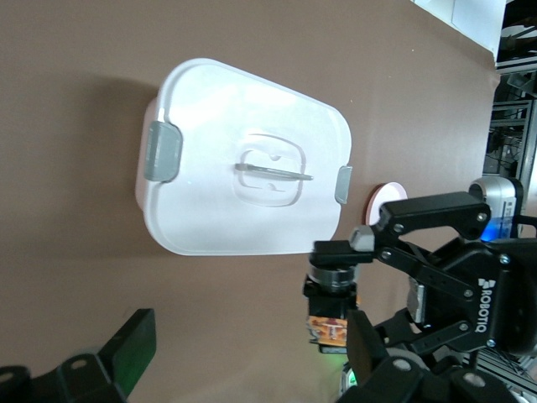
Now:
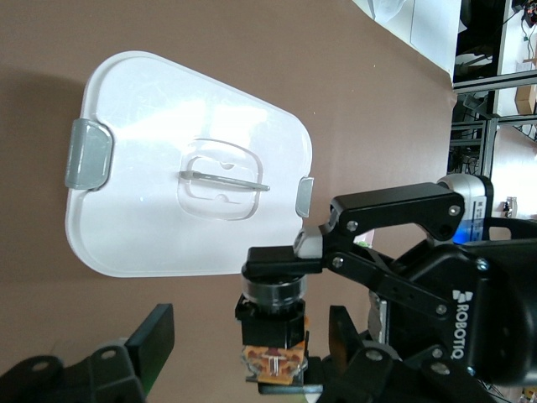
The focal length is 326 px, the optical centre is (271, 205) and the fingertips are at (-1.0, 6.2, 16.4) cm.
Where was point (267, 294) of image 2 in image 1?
[328, 278]
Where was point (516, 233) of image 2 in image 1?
out of view
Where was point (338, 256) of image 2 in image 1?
[386, 250]
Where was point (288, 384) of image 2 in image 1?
[343, 345]
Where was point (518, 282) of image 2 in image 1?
[533, 274]
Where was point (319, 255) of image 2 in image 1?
[371, 249]
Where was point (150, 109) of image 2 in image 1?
[212, 110]
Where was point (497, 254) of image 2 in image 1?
[517, 251]
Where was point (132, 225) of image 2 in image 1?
[198, 211]
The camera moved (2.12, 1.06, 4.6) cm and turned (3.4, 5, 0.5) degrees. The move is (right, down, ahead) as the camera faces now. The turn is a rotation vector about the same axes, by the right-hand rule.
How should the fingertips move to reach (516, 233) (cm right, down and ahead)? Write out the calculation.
Same point in image 1: out of view, so can't triangulate
Depth by eye ≈ 21.4 cm
Right of the camera ≈ 16.3 cm
Down from the camera ≈ 1.9 cm
From the fingertips = (right, down, depth) - fingertips = (16.3, 1.9, 21.4) - (-1.0, 6.2, 16.4) = (17.3, -4.3, 5.0) cm
Would closing now pinch that exact spot? no
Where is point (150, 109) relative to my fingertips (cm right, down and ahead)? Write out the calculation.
Same point in image 1: (212, 110)
Lens distortion: small
Without the rotation = (212, 110) rotated by (-3.4, -5, -0.5) degrees = (182, 130)
Parallax in x = 182 - 150 = 32 px
Pixels from centre = 182 - 271 = -89 px
Depth = (focal length × move right - pixels from centre × move ahead) / parallax = (326 × 2.12 - (-89) × 4.6) / 32 = (691.12 - (-409.4)) / 32 = 1100.52 / 32 = 34.4 cm
Right of the camera = (x - centre x) × depth / focal length = (150 - 271) × 34.4 / 326 = -12.8 cm
Down from the camera = (y - centre y) × depth / focal length = (109 - 205) × 34.4 / 326 = -10.1 cm
From the fingertips = (right, down, depth) - fingertips = (-12.8, -10.1, 34.4) - (-1.0, 6.2, 16.4) = (-11.8, -16.3, 18.0) cm
Would closing now pinch that exact spot? no
